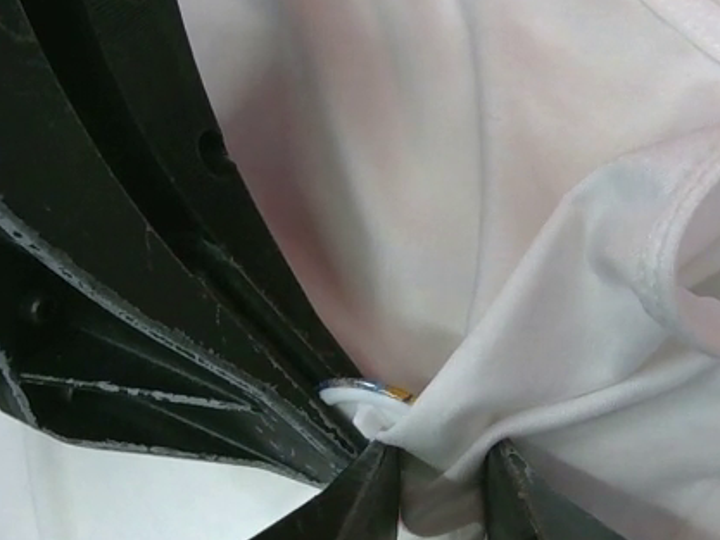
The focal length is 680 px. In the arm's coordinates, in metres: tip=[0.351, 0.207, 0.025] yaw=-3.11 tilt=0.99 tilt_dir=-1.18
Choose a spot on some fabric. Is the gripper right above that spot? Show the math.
Fabric: pixel (624, 200)
Spot straight below the gripper: (437, 449)
Offset right in the image ≈ 0.044 m
Offset up in the image ≈ 0.047 m
Image right, in the arm's axes = (cos(yaw), sin(yaw)) = (cos(-3.11), sin(-3.11)) = (-1.000, -0.032)
Image up, in the arm's axes = (-sin(yaw), cos(yaw)) = (0.032, -1.000)
Move = offset right * image right + offset up * image up = 0.044 * (-1.000, -0.032) + 0.047 * (0.032, -1.000) = (-0.042, -0.048) m
New position = tip + move = (0.351, 0.207) + (-0.042, -0.048) = (0.309, 0.159) m
Length of the move = sqrt((-0.042)^2 + (-0.048)^2) = 0.064 m
Lined up (within 0.02 m)? 0.064 >= 0.02, so no
